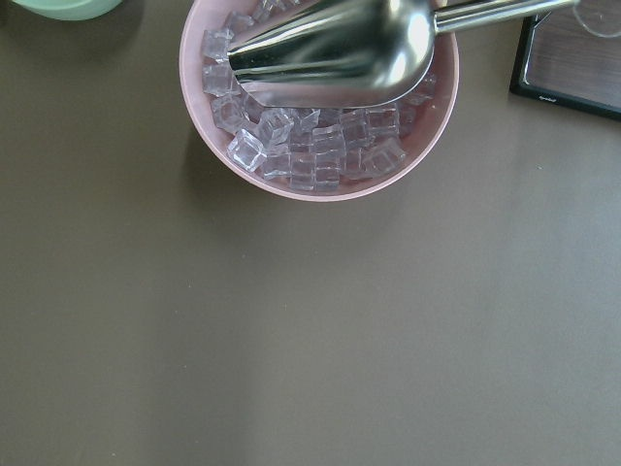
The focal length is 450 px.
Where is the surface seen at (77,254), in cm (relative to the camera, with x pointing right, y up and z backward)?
(-20.6, -2.0, -39.4)

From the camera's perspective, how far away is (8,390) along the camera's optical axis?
0.384 metres

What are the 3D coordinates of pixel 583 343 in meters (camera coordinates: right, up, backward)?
(0.245, -0.101, -0.403)

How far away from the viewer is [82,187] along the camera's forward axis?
39.8cm

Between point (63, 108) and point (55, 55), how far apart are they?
0.162ft

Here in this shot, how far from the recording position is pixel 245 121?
348 millimetres

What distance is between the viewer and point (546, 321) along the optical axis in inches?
15.88

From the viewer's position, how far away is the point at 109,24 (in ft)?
1.341

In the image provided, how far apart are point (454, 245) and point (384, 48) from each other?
189 millimetres

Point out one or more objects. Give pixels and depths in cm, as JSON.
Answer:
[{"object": "metal scoop", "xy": [330, 44], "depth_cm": 30.8}]

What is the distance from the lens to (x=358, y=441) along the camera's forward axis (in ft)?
1.282

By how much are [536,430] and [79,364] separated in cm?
40.5

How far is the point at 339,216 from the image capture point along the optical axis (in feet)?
1.325

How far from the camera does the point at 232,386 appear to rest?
1.281 feet

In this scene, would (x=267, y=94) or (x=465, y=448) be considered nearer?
(x=267, y=94)

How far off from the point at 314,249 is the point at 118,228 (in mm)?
174

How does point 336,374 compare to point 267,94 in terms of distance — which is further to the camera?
point 336,374
